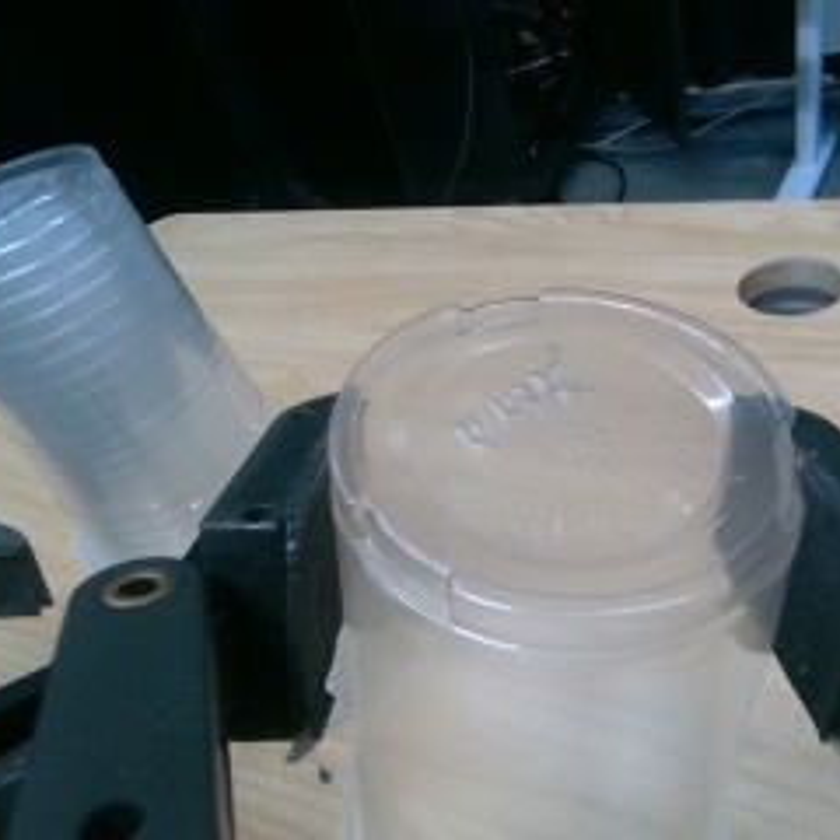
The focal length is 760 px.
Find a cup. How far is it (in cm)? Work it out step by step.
Pixel: (29, 264)
Endpoints: (1, 411), (182, 291)
Apparent span = sqrt((182 - 1)^2 + (411 - 291)^2) = 217 px
Physical span: about 4.9 cm
Depth = focal length * physical span / apparent span = 760 * 4.9 / 217 = 17.2 cm
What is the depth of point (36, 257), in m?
0.16
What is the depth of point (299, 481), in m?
0.08
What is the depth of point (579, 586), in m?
0.07
